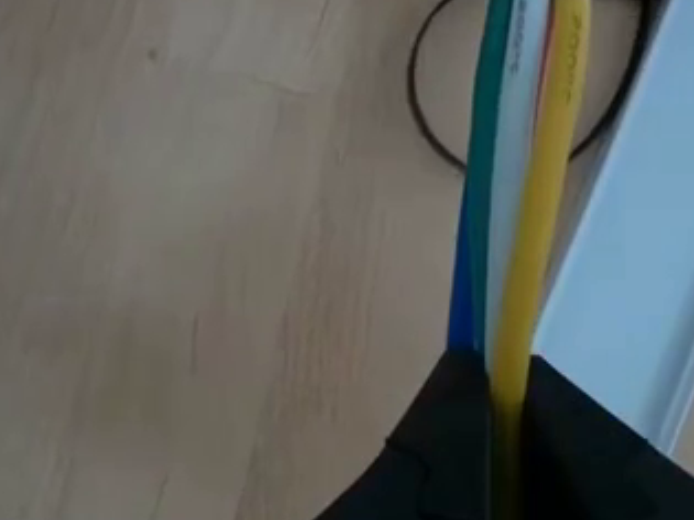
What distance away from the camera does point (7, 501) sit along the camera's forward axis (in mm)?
171

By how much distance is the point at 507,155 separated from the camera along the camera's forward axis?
90 mm

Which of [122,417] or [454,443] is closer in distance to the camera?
[454,443]

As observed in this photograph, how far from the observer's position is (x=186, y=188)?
7.01 inches

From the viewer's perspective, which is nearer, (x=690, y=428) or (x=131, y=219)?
(x=131, y=219)

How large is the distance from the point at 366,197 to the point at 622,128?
0.250 feet

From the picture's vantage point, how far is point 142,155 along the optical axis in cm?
17.6

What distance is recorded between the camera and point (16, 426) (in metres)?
0.172

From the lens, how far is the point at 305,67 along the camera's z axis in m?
0.183

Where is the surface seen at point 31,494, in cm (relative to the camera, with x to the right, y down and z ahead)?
(-7.2, 5.4, 17.2)

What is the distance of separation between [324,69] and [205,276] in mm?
60

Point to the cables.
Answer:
[516, 144]

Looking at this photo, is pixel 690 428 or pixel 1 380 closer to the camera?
pixel 1 380

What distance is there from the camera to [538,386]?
87 millimetres

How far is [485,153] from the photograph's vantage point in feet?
0.298

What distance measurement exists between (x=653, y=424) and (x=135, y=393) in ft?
0.462

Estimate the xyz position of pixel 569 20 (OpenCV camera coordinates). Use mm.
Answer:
(28, -30, 89)

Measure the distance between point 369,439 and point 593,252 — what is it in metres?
0.080
